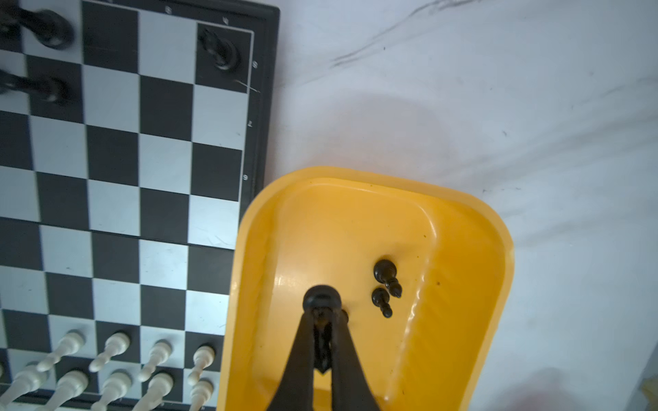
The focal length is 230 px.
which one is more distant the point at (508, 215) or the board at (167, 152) I'd go with the point at (508, 215).
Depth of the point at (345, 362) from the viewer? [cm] Roughly 6.7 centimeters from the viewpoint.
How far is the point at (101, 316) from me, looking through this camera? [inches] About 7.3 inches.
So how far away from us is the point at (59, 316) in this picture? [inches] About 7.2 inches from the camera.
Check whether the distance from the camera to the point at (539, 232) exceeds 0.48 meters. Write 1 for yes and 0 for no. 0
